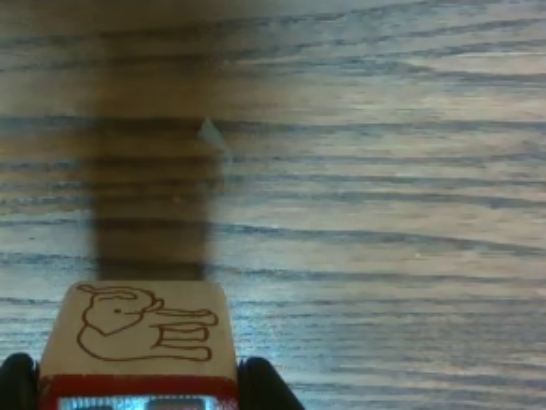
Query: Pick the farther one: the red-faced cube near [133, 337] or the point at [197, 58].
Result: point at [197, 58]
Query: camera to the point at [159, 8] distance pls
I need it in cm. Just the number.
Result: 11
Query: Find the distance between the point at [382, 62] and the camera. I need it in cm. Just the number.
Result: 12
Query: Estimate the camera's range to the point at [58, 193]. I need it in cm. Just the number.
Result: 12
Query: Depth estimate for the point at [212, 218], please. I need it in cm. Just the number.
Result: 13
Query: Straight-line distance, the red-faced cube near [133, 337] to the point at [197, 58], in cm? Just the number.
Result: 5
